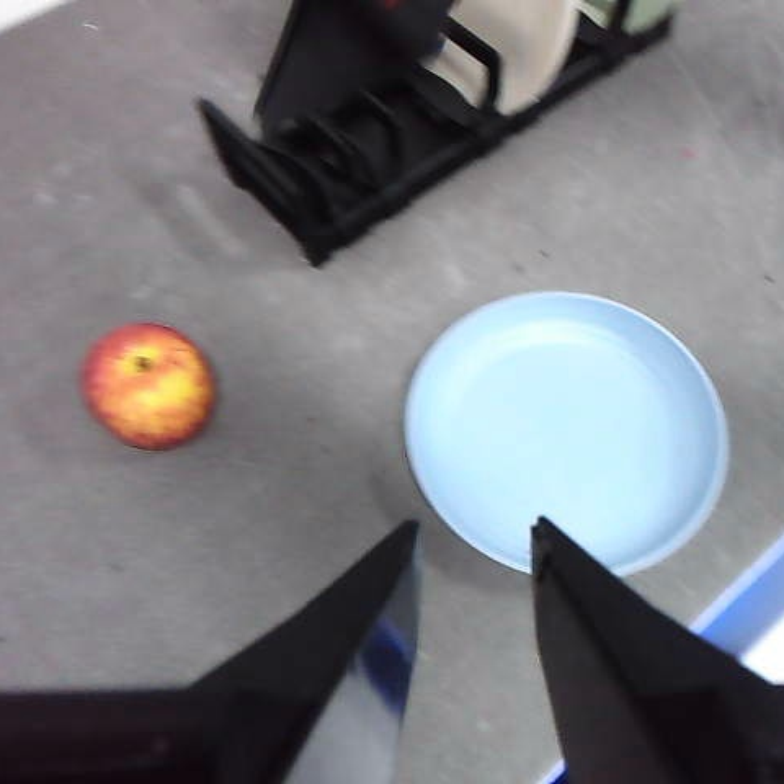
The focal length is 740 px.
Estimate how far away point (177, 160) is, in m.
0.62
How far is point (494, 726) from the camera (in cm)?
40.5
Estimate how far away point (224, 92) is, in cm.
65.5
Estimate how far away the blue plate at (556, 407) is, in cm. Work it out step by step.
Physical size ≈ 20.1 cm
Opposite edges: (405, 429), (725, 435)
Apparent size = √((725 - 405)² + (435 - 429)²) = 320 px
Distance from the camera = focal length · physical size / apparent size = 740 · 20.1 / 320 = 46.5 cm
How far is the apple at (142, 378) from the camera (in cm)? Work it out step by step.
Physical size ≈ 8.1 cm
Opposite edges: (101, 337), (197, 433)
Apparent size = √((197 - 101)² + (433 - 337)²) = 136 px
Distance from the camera = focal length · physical size / apparent size = 740 · 8.1 / 136 = 44.1 cm
